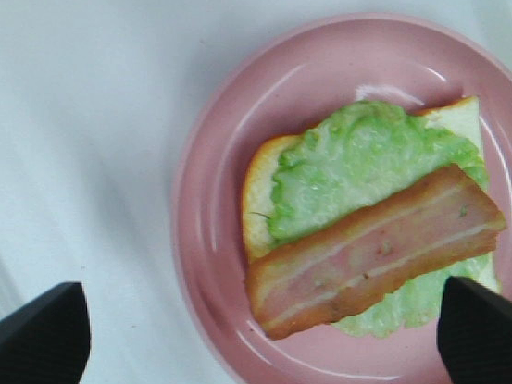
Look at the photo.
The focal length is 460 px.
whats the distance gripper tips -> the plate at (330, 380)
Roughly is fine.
15 centimeters
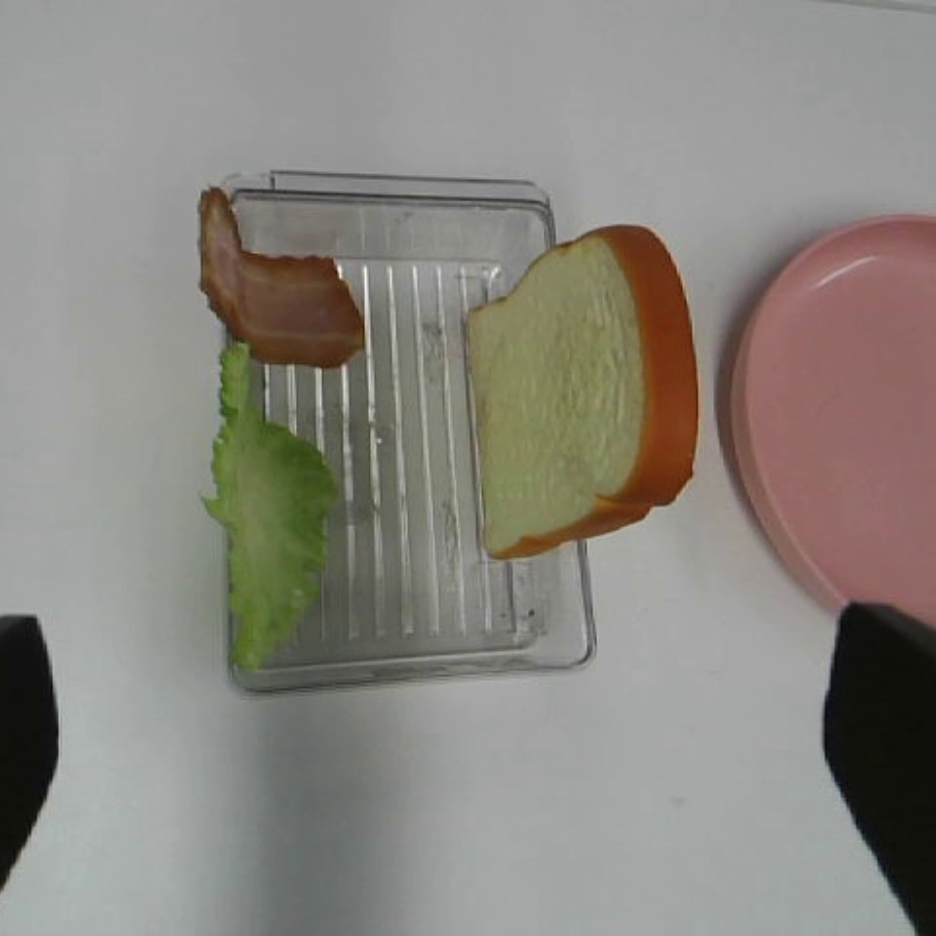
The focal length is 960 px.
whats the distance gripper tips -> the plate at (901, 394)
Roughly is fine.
41 centimeters
